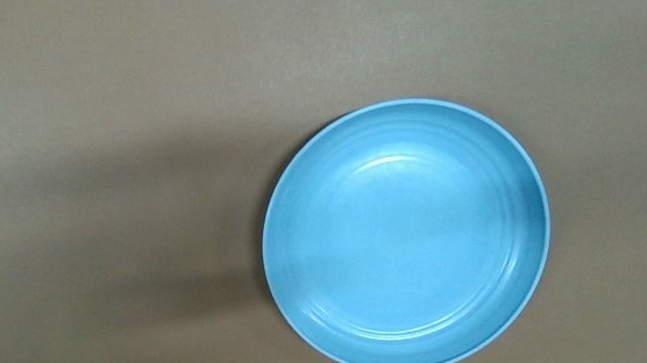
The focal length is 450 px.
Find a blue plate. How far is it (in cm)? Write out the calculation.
Position in the image: (407, 223)
Opposite edges: (265, 271), (546, 201)
Span in the image = sqrt((546 - 265)^2 + (271 - 201)^2) = 290 px
True span ≈ 19.5 cm
Depth = focal length * true span / span in the image = 450 * 19.5 / 290 = 30.3 cm
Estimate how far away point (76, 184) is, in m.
0.32
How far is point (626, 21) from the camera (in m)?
0.30
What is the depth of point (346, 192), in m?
0.32
